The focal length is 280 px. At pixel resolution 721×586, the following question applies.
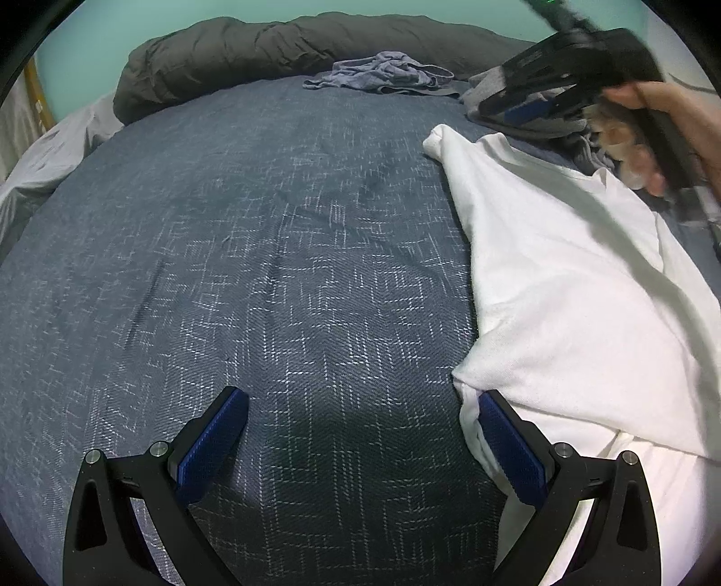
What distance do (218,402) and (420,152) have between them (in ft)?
0.84

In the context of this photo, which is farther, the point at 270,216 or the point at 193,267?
the point at 270,216

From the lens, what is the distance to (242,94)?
1.354 ft

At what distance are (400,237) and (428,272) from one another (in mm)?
30

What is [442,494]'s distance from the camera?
3.31 inches

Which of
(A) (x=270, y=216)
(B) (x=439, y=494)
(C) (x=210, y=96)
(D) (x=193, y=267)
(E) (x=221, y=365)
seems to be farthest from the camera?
(C) (x=210, y=96)

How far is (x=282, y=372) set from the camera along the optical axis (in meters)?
0.11

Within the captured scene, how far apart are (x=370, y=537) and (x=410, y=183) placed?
0.716ft

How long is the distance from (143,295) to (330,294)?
120 millimetres

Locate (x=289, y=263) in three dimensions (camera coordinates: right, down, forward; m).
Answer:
(-0.038, -0.023, 0.147)

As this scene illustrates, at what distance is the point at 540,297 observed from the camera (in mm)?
117

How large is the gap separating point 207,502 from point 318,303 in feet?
0.34

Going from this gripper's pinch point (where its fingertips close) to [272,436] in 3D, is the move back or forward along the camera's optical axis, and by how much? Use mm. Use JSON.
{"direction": "back", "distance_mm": 34}

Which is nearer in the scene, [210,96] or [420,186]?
[420,186]

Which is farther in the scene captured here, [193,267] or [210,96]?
[210,96]

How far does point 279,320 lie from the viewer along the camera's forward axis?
0.13m

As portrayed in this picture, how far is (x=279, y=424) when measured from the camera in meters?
0.10

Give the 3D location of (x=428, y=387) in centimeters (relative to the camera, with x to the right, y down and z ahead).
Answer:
(2.8, 3.3, 10.9)

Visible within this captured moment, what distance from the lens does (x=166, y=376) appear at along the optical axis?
0.11 meters

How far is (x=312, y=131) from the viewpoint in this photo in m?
0.27

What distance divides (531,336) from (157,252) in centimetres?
23.1

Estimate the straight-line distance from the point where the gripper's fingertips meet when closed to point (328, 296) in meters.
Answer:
0.04

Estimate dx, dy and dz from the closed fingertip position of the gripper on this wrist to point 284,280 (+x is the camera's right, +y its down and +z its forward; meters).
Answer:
(-0.039, -0.049, 0.010)

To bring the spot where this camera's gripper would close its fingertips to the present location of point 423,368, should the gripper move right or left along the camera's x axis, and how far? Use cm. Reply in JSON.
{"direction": "right", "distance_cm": 2.7}

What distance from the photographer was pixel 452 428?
0.10 m

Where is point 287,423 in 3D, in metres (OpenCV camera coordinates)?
(-0.028, 0.046, 0.100)

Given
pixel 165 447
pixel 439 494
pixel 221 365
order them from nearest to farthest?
pixel 165 447
pixel 439 494
pixel 221 365
